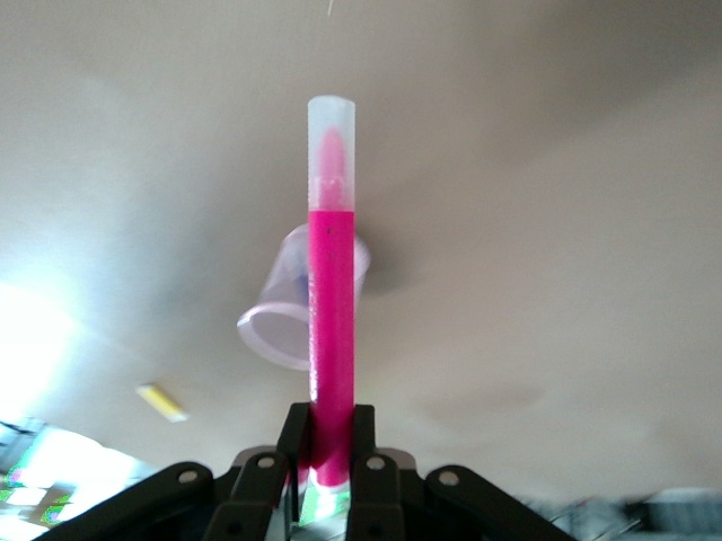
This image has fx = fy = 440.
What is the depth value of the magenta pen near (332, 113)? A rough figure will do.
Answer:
roughly 13 cm
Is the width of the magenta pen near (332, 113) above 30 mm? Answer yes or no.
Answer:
no
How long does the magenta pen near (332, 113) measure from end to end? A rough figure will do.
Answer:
roughly 13 cm
